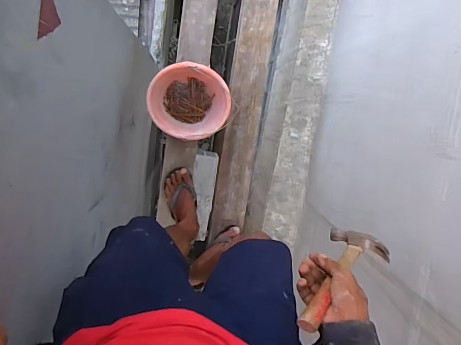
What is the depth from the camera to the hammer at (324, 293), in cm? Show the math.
Edges: (351, 230), (314, 332)
True span across the line of sight ≈ 16.9 cm
Span in pixels = √((351 − 314)² + (332 − 230)²) = 109 px
Focal length ≈ 380 px
Distance = focal length × true span ÷ span in pixels = 380 × 16.9 ÷ 109 = 58.9 cm
